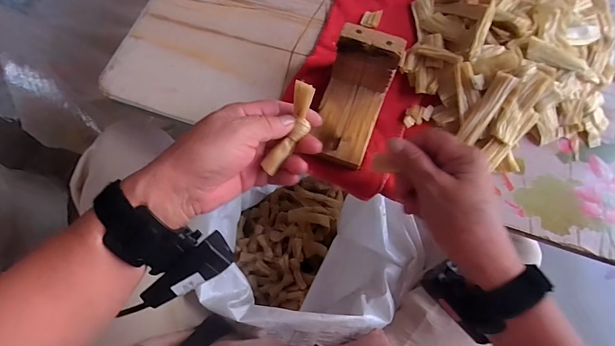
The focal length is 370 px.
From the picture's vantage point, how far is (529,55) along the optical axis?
0.391 m

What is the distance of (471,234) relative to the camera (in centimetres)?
26.4

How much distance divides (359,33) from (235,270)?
28.4 centimetres

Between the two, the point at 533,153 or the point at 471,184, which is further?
the point at 533,153

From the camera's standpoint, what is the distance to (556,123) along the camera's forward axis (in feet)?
1.269

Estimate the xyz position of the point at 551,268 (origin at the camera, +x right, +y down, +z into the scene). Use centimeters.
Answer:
(57.6, 22.5, 87.3)

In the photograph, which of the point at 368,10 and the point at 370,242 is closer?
the point at 368,10

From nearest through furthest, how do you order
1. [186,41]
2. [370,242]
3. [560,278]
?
[186,41] < [370,242] < [560,278]

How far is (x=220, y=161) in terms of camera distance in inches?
10.49

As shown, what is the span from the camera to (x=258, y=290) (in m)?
0.615

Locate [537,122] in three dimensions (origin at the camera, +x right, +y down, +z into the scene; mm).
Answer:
(236, -52, 379)

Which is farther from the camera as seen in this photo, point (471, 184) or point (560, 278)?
point (560, 278)

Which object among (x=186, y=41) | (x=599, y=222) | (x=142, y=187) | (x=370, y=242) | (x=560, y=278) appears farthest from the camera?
(x=560, y=278)

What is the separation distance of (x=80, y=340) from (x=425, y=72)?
1.271 ft

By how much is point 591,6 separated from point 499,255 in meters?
0.365

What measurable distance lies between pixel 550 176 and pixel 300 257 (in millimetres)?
384

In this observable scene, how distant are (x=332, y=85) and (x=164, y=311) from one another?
0.300m

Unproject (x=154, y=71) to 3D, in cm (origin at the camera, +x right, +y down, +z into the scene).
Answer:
(-17.0, -11.2, 41.0)

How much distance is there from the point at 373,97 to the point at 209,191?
0.658 ft

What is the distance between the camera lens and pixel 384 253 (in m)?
0.506

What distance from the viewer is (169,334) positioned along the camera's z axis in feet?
1.275

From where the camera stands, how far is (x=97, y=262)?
0.247 m

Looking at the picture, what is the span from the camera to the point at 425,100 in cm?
39.6
